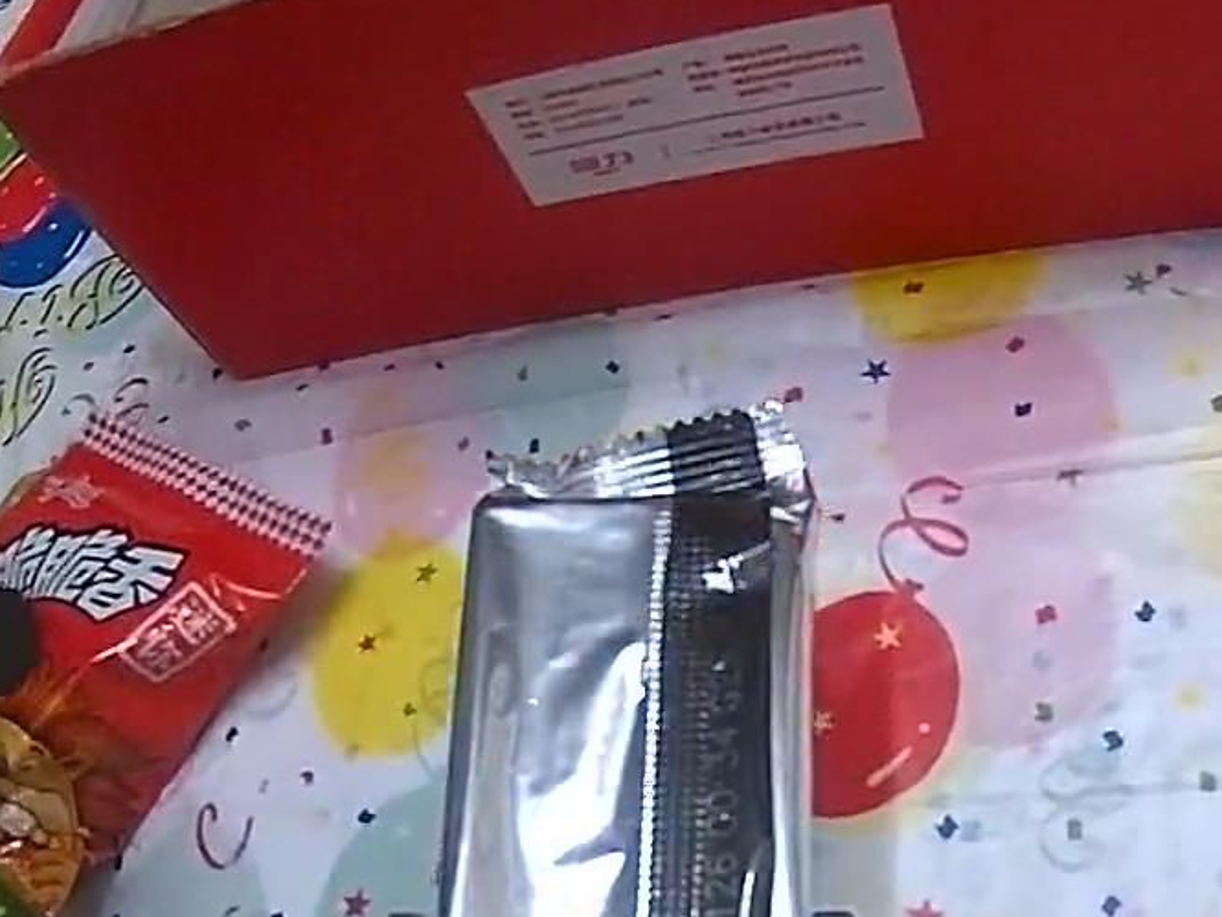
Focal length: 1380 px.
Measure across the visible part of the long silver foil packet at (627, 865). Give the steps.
Real size ≈ 3.9 cm
Endpoints: (443, 868), (801, 863)
Apparent size = sqrt((801 - 443)^2 + (868 - 863)^2) = 358 px
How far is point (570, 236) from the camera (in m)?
0.28
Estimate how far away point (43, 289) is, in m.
0.40
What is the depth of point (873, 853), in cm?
22.6
